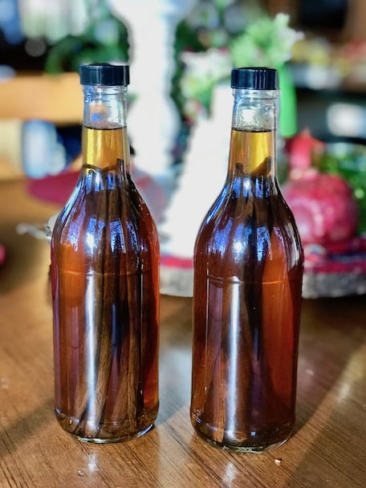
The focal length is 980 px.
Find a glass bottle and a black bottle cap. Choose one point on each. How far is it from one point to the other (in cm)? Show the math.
Glass bottle: at (248, 289), depth ≈ 61.0 cm
Black bottle cap: at (104, 74), depth ≈ 57.7 cm
Gap across the image ≈ 15.5 cm
Depth gap = 61.0 − 57.7 = 3.3 cm
Distance = √(gap across the image² + depth gap²) = √(15.5² + 3.3²) = 15.8 cm
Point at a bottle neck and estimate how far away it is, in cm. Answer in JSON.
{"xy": [254, 133], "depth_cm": 59.4}
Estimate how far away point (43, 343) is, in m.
0.78
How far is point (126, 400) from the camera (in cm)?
62.8
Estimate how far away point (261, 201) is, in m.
0.61
